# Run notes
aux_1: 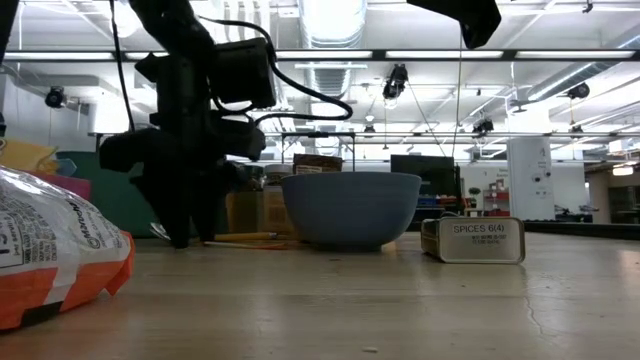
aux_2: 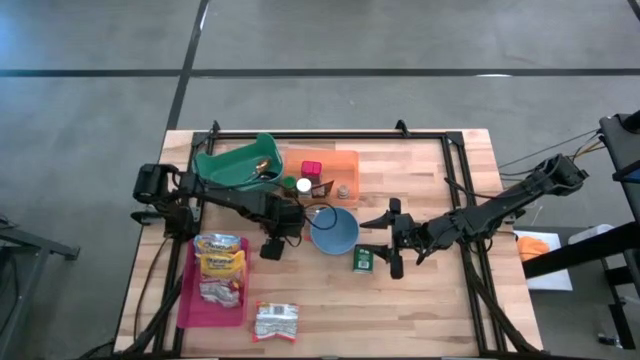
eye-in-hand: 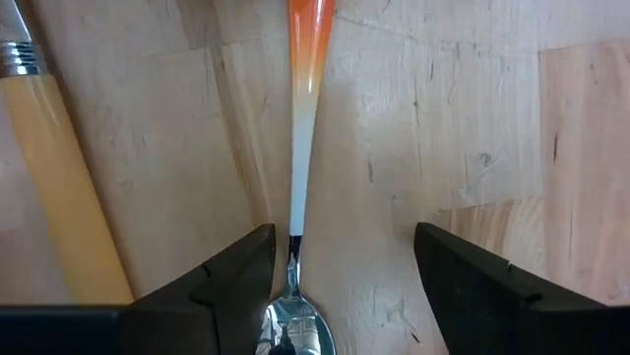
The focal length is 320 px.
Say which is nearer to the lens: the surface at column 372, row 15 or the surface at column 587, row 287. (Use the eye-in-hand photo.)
surface at column 372, row 15

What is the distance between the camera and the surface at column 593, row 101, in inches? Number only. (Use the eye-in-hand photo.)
4.1

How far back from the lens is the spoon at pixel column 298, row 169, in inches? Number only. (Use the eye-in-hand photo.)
4.1

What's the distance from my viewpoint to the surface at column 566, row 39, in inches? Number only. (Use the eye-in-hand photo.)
3.9

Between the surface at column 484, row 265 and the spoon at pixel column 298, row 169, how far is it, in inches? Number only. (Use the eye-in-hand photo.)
2.3

